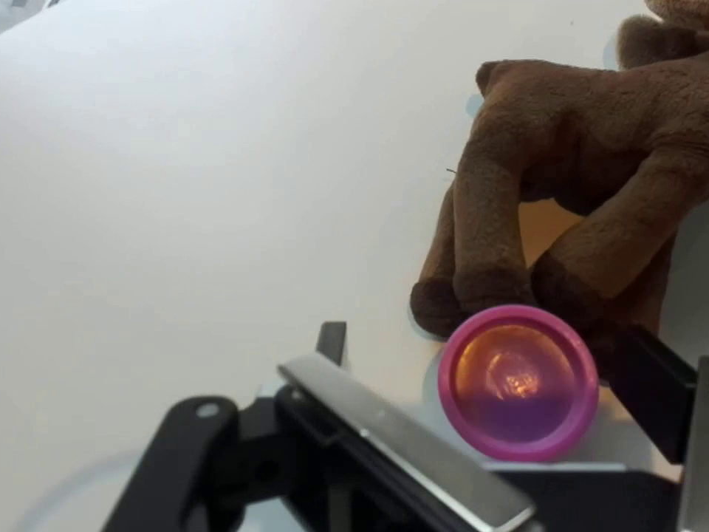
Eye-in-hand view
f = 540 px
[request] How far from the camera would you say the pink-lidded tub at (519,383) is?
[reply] Roughly 6.6 in.
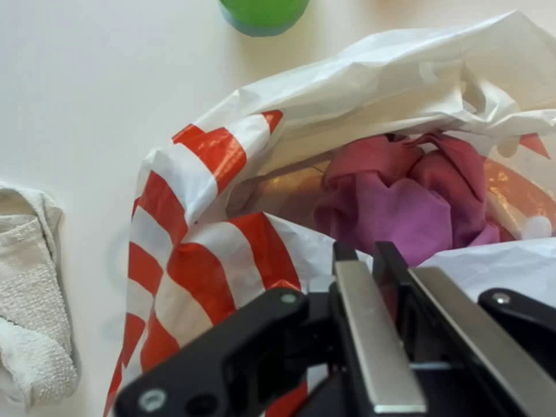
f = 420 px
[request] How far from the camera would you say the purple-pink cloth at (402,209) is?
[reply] Roughly 10.7 in.
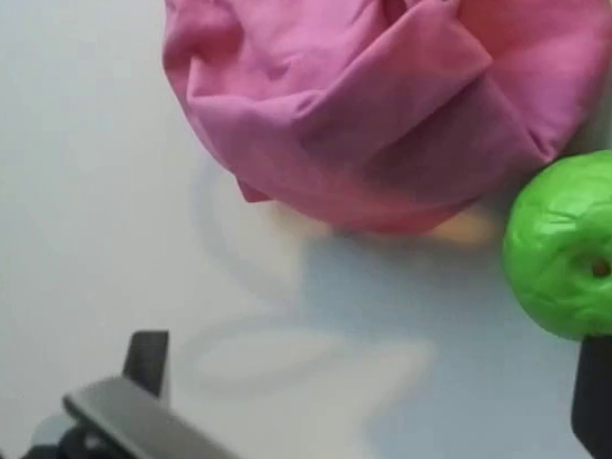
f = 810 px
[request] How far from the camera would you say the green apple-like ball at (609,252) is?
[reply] Roughly 12.3 in.
